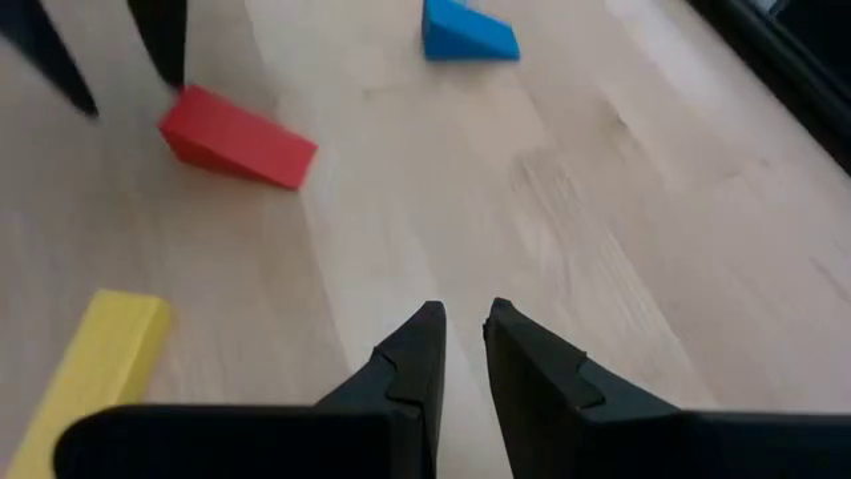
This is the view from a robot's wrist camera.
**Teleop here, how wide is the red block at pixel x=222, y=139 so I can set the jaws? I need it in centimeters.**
3.2cm

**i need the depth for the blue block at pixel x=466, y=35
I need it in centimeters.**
24.8cm

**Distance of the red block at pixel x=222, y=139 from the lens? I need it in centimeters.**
19.8cm

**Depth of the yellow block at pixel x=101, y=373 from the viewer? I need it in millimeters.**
151mm

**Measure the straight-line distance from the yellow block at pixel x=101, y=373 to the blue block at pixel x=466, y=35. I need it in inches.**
9.2in

